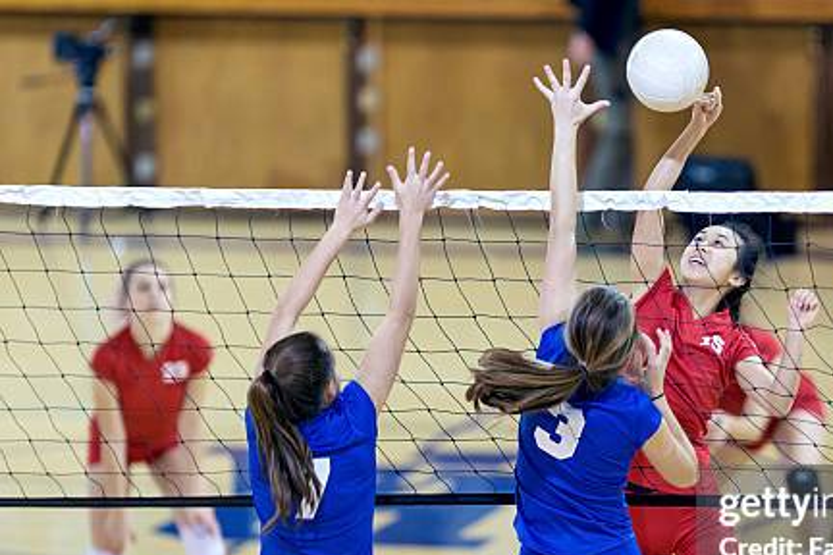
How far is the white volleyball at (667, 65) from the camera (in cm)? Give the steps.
Edges: (625, 70), (709, 70)
Physical size ≈ 26.5 cm
Size in pixels = 709 - 625 = 84 px
Focal length ≈ 3880 px
Distance from the camera = focal length · physical size / size in pixels = 3880 · 26.5 / 84 = 1224.0 cm
